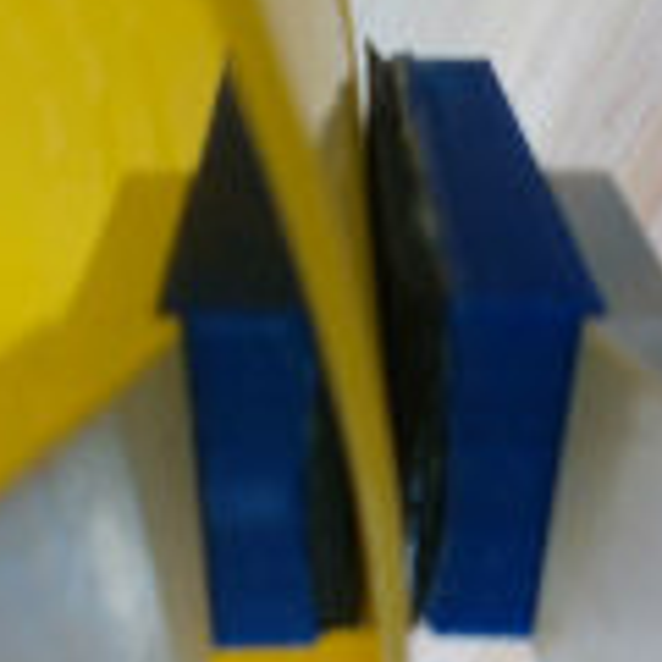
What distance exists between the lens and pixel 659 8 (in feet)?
1.046

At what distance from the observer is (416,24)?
12.88 inches

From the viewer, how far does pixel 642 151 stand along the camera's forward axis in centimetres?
35.2

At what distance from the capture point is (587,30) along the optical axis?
12.72 inches

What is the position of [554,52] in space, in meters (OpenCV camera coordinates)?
(0.107, -0.100, 0.329)

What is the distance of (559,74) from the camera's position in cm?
33.5

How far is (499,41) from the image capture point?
32.8 cm

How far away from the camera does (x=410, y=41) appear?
0.331 metres

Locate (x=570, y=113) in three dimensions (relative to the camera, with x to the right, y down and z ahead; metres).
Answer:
(0.121, -0.082, 0.344)

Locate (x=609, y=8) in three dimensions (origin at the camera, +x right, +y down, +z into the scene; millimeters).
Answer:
(129, -112, 319)

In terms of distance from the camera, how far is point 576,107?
1.124 ft

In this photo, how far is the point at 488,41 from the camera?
1.080 feet
